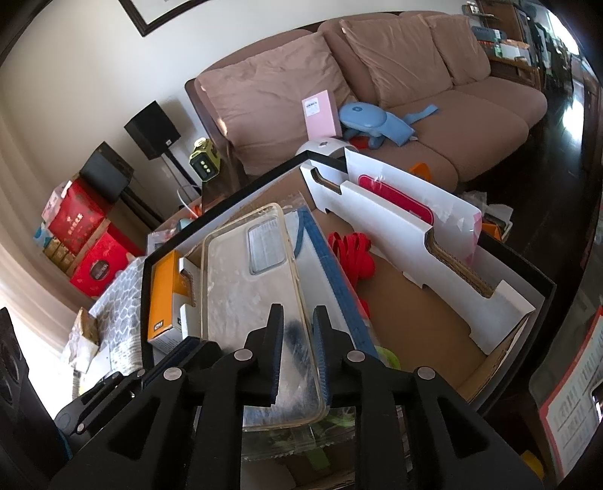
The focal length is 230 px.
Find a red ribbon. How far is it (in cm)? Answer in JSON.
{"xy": [350, 252], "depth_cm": 17.6}
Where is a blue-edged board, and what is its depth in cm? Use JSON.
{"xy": [331, 271], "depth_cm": 16.1}
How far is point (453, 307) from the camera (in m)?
0.123
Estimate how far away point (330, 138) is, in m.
0.617
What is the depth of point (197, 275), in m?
0.236
